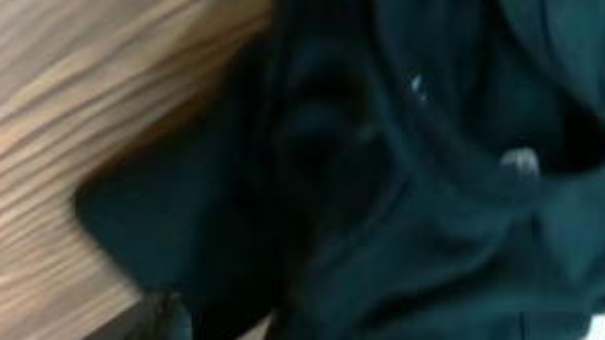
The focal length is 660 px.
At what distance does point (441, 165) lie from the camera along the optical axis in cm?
18.2

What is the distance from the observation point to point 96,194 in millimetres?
252

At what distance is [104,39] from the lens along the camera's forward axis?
0.236m

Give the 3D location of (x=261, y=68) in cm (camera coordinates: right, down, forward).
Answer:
(-1.3, -3.4, 22.3)

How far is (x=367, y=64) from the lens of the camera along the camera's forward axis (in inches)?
7.32

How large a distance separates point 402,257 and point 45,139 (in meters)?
0.139

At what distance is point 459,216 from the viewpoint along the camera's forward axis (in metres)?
0.190

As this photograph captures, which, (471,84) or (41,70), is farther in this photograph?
(41,70)

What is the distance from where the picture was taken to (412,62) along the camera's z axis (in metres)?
0.186

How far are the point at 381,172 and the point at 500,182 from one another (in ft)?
0.109

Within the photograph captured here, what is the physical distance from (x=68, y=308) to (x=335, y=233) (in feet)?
0.471

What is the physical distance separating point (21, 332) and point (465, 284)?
0.613ft

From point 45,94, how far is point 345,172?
11.7 cm

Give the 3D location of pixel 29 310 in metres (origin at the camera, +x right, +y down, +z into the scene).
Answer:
(-0.106, 0.054, 0.288)

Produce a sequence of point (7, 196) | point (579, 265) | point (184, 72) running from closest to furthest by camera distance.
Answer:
point (579, 265)
point (184, 72)
point (7, 196)

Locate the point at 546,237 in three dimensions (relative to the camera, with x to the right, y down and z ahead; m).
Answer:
(0.080, 0.022, 0.210)

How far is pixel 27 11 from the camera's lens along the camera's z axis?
0.232 meters

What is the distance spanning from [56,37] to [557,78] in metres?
0.166

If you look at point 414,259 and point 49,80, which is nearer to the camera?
point 414,259

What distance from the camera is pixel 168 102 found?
0.808ft

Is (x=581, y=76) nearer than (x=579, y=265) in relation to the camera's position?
Yes

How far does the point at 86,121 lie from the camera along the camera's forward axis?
0.250 m

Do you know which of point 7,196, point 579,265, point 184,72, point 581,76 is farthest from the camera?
point 7,196
